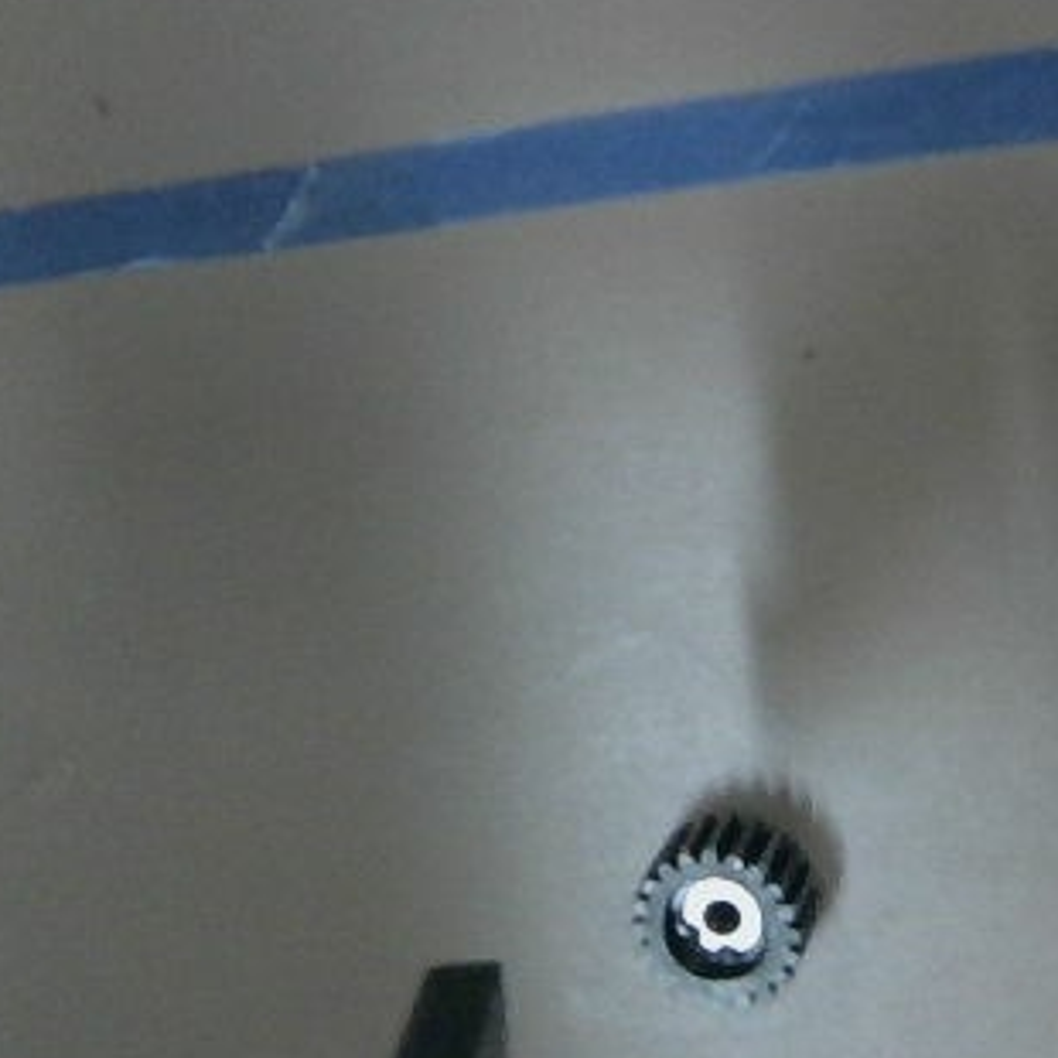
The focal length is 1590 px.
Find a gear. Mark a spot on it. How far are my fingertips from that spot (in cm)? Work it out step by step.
Where the fingertips would meet: at (809, 1039), depth ≈ 16.0 cm
Gear: at (728, 892), depth ≈ 19.8 cm
Forward = object depth − fingertip depth = 19.8 − 16.0 = 3.8 cm
Right of the fingertips ≈ -0.7 cm
Down from the fingertips ≈ -0.5 cm
Total distance = √(forward² + right² + down²) = √(3.8² + (-0.7)² + (-0.5)²) = 3.9 cm
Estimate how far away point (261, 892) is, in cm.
21.9
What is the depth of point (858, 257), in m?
0.182
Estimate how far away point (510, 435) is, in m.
0.197
